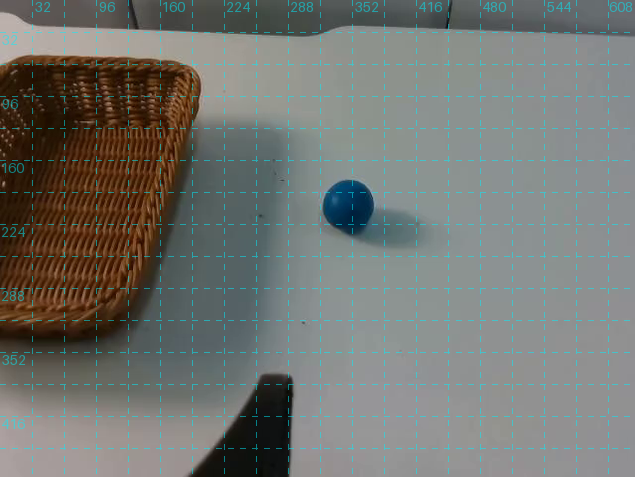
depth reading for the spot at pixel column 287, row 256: 19.9 inches.
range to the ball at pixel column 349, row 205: 19.6 inches.
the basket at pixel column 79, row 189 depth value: 21.5 inches.
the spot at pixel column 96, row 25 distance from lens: 31.6 inches.
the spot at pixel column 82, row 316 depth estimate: 15.5 inches.
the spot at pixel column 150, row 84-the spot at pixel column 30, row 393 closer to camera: The spot at pixel column 30, row 393.
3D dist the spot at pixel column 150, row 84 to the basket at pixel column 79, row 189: 4.8 inches.
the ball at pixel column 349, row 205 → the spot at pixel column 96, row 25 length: 20.2 inches.
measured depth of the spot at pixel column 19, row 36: 29.0 inches.
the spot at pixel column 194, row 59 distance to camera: 27.6 inches.
